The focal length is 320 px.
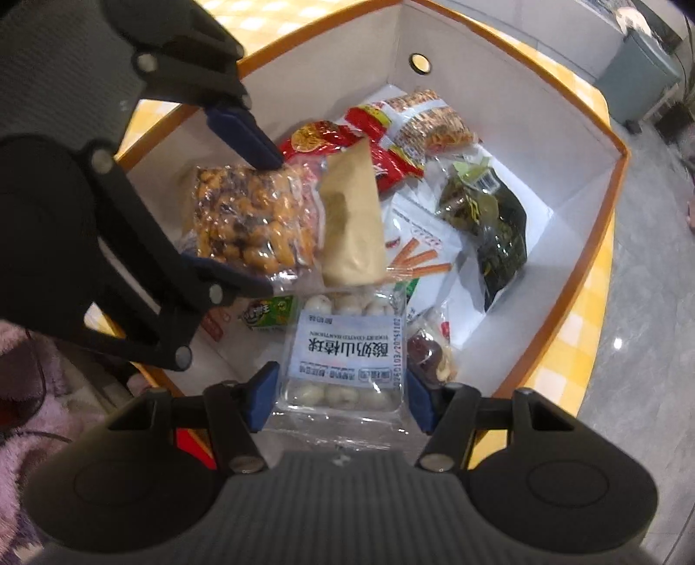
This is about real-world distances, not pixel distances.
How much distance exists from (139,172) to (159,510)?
6.45 inches

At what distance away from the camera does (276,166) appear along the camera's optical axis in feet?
0.539

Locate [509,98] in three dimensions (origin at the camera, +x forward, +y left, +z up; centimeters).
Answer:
(19.1, -12.6, 14.8)

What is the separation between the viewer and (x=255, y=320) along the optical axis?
0.204 metres

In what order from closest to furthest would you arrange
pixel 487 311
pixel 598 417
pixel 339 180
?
pixel 339 180 → pixel 487 311 → pixel 598 417

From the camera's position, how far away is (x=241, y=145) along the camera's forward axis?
5.75 inches

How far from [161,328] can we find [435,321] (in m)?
0.152

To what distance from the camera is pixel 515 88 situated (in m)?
0.179

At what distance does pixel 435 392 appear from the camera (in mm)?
100

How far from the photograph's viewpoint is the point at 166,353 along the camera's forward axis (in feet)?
0.324

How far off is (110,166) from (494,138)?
0.906 ft

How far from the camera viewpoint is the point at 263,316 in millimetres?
204

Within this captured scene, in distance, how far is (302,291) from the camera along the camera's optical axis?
0.168 metres

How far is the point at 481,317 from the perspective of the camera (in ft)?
0.726

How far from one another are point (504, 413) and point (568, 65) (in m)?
1.512

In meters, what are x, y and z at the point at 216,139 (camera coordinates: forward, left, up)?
(0.170, 0.076, 0.092)

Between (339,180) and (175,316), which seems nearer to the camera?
(175,316)

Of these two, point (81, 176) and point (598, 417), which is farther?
point (598, 417)

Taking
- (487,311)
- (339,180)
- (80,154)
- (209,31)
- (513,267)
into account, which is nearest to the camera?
(80,154)

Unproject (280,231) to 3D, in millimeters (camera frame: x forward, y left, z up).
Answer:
(153, 30, 29)

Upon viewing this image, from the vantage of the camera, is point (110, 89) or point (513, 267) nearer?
point (110, 89)

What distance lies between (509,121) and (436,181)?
3.25 inches

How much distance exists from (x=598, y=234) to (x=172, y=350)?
20.0cm
